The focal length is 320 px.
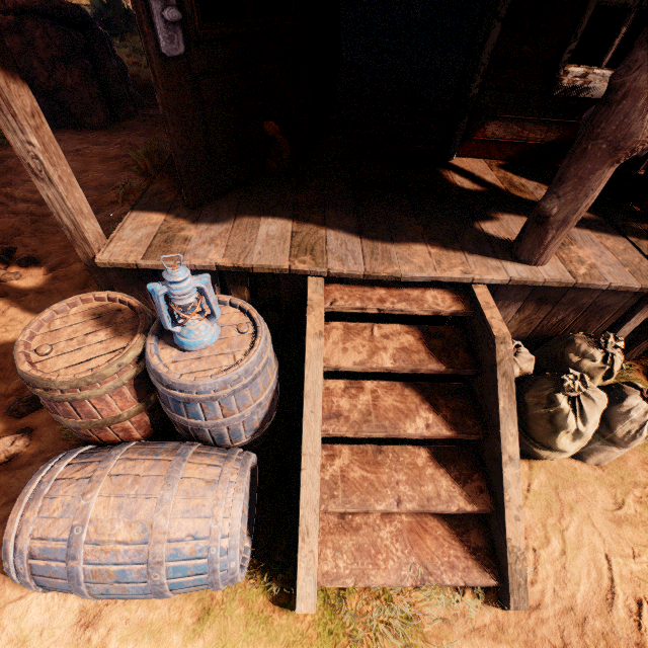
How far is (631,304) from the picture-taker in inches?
101

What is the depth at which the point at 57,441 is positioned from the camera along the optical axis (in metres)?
2.15

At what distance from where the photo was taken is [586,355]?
2.41 m

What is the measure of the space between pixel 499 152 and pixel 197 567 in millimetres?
4333

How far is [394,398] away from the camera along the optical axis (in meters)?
2.14

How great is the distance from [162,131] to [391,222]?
5.29m

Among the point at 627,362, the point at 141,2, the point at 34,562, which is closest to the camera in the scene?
the point at 34,562

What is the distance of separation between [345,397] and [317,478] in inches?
21.1

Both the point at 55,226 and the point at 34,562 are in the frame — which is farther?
the point at 55,226

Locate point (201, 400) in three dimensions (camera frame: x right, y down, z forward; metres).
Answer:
(-0.60, 0.37, 1.58)

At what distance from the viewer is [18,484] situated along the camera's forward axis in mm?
1989

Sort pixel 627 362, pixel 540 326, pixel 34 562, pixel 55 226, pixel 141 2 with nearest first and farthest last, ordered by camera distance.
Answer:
pixel 34 562 → pixel 141 2 → pixel 540 326 → pixel 627 362 → pixel 55 226

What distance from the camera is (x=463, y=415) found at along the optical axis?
2.10m

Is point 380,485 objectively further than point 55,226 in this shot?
No

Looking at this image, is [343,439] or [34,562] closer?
[34,562]

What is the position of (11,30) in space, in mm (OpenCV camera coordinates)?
(-4308, -4043, 4469)

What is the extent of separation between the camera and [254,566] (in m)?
1.84

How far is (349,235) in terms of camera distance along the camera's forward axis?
244 centimetres

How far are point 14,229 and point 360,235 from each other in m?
3.90

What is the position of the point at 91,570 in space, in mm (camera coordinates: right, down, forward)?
(-1002, 1063, 1396)

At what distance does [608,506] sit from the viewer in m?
2.27

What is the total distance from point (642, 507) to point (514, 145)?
3.40m

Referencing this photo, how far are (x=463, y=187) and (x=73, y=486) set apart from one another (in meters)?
3.57
